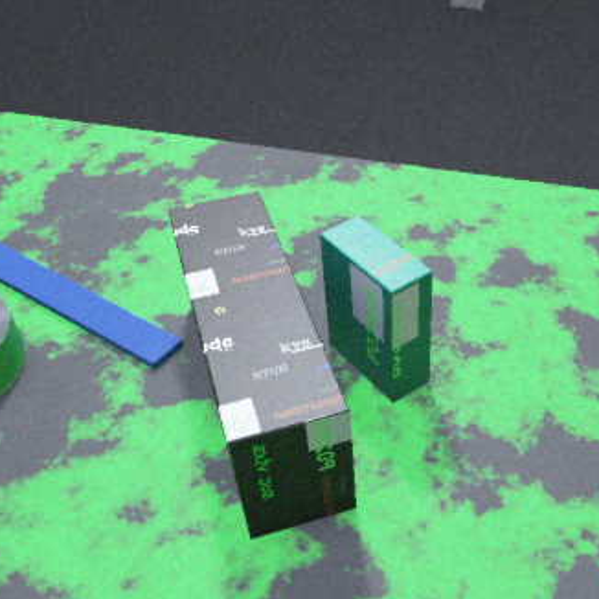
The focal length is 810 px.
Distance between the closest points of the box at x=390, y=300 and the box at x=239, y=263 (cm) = 1.9
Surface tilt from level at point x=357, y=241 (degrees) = 0
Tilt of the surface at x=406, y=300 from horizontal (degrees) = 90
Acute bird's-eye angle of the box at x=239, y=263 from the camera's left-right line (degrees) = 75
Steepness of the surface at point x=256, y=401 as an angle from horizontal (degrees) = 0
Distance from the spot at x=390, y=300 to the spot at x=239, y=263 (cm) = 8.3
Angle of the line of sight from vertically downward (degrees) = 49
